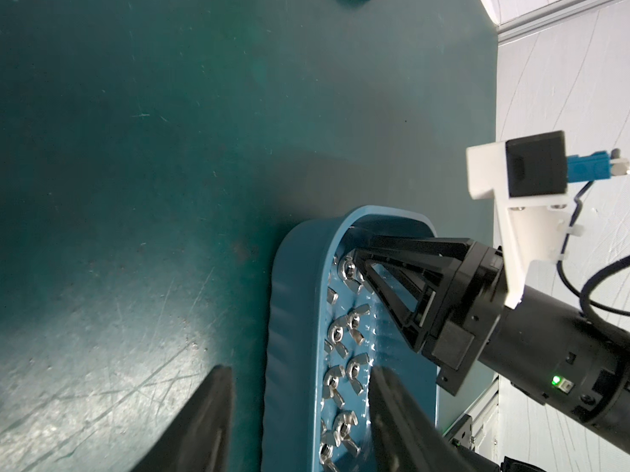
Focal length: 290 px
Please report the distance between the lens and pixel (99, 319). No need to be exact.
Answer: 0.14 m
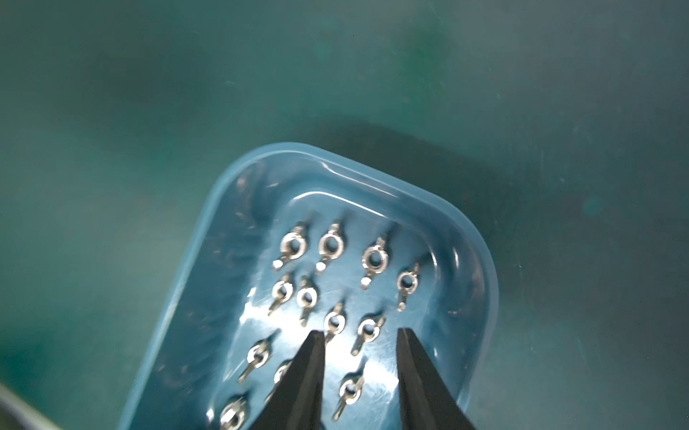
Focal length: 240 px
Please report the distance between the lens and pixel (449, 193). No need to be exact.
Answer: 0.19 m
